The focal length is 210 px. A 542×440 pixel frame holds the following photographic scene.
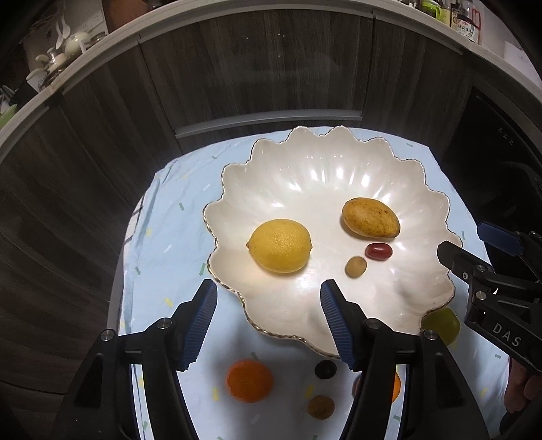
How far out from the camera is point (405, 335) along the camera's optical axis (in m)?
0.066

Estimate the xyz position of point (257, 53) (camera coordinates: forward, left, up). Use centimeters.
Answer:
(37.1, 2.7, 42.9)

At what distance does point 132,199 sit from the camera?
0.775 metres

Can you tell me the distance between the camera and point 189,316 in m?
0.080

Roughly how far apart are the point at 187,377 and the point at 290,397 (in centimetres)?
11.1

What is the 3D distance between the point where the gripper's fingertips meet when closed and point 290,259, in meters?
0.066

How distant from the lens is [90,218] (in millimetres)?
556

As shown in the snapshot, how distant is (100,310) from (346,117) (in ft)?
3.493

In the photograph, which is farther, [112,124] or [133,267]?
[112,124]

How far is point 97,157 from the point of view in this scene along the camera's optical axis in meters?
0.550

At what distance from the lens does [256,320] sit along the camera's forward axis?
0.485ft

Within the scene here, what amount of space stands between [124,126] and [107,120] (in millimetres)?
70

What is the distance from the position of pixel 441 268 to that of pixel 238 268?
216 millimetres

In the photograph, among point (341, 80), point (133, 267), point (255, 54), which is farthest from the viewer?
point (341, 80)

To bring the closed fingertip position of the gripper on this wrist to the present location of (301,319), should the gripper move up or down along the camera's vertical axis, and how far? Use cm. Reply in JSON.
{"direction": "down", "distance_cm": 5.0}

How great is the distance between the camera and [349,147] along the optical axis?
26.6 cm

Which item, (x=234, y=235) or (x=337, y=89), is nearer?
(x=234, y=235)

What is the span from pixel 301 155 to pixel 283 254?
0.509ft

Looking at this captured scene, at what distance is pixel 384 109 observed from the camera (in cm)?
49.4

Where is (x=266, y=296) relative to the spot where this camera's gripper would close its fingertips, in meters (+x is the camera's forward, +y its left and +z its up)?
(0.068, 0.002, -0.030)

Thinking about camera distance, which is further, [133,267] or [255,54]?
[255,54]

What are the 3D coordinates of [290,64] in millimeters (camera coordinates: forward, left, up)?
(398, -55, 417)

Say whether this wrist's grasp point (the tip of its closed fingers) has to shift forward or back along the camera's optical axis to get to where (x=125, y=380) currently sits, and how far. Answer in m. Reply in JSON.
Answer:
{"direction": "back", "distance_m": 0.082}

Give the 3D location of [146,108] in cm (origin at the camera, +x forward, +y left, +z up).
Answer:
(45.3, 35.3, 35.6)

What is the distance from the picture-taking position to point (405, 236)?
0.227 m

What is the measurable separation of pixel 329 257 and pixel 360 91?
52.1 cm

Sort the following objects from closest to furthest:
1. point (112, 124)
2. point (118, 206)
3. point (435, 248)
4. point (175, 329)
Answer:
point (175, 329) < point (435, 248) < point (112, 124) < point (118, 206)
